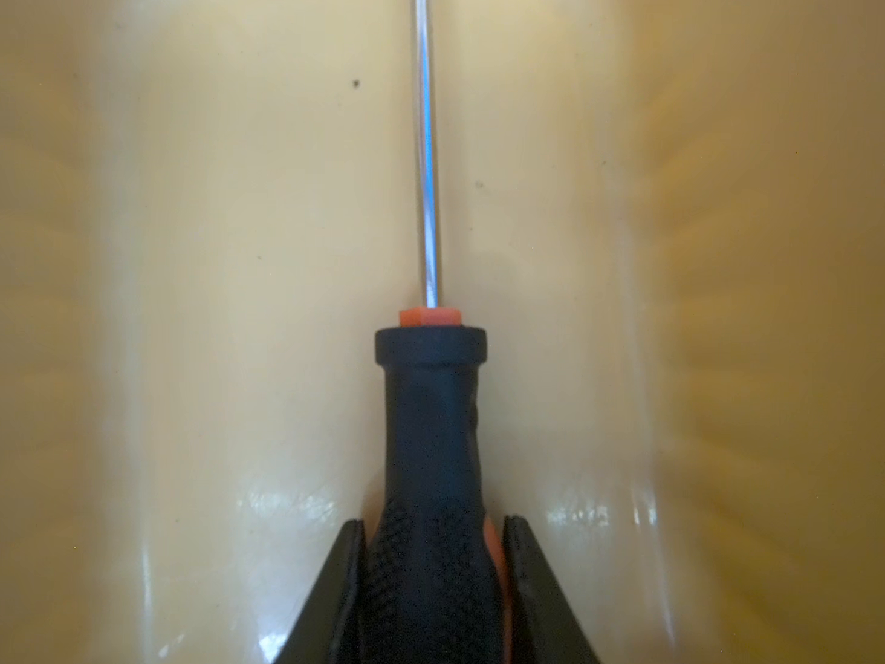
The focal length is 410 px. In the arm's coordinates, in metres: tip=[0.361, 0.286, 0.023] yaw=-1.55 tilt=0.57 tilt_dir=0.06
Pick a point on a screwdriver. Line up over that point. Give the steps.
Screwdriver: pixel (433, 595)
Spot straight below the gripper: (443, 542)
Error right in the picture ≈ -0.002 m
Error up in the picture ≈ 0.001 m
Picture right, in the arm's axes = (cos(yaw), sin(yaw)) = (cos(-1.55), sin(-1.55)) = (0.021, -1.000)
Picture up, in the arm's axes = (-sin(yaw), cos(yaw)) = (1.000, 0.021)
Move = error right * picture right + error up * picture up = -0.002 * (0.021, -1.000) + 0.001 * (1.000, 0.021) = (0.001, 0.002) m
Target = tip + move = (0.361, 0.286) + (0.001, 0.002) = (0.362, 0.288) m
Length of the move = sqrt(0.001^2 + 0.002^2) = 0.002 m
Lined up already (within 0.02 m)? 0.002 < 0.02, so yes
